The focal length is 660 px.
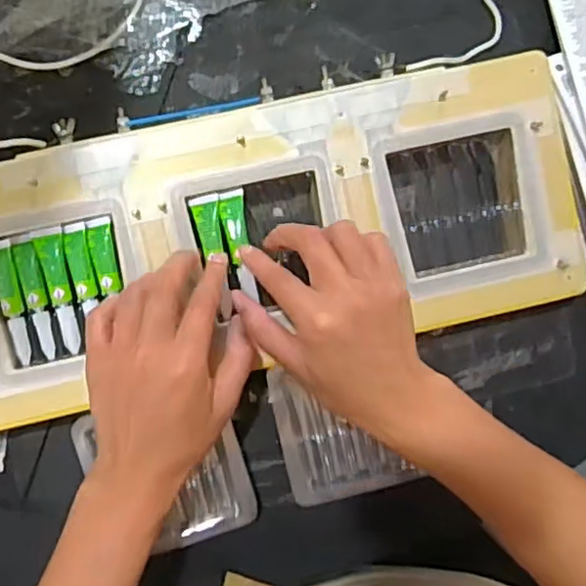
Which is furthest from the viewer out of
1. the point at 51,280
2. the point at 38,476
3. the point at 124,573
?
the point at 38,476

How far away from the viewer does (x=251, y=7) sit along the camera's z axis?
1.483ft

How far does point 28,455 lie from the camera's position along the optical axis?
1.538 ft

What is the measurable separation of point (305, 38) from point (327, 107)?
6.4 cm

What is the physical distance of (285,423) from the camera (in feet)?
1.534

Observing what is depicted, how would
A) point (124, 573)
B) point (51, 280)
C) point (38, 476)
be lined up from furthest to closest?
point (38, 476)
point (51, 280)
point (124, 573)

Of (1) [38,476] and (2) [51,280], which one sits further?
(1) [38,476]

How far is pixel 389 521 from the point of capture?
502 millimetres

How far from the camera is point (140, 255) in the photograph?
425 mm

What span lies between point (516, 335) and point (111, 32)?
0.363 metres

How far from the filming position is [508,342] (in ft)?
1.646

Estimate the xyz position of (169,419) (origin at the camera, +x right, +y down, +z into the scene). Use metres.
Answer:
(-0.069, 0.070, 0.371)

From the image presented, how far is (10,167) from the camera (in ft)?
1.346

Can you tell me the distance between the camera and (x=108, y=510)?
14.57 inches

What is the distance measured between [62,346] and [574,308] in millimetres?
371

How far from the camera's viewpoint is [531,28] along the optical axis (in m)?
0.474

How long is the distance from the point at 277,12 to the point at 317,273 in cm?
19.9

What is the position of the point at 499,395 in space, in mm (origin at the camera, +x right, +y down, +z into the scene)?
(153, 76, 504)

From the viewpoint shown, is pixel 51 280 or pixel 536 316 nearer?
pixel 51 280

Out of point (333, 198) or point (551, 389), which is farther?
point (551, 389)

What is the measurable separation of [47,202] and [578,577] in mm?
384

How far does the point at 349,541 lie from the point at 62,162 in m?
0.347

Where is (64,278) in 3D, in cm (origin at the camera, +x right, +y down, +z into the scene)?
(-14.9, -1.0, 42.4)
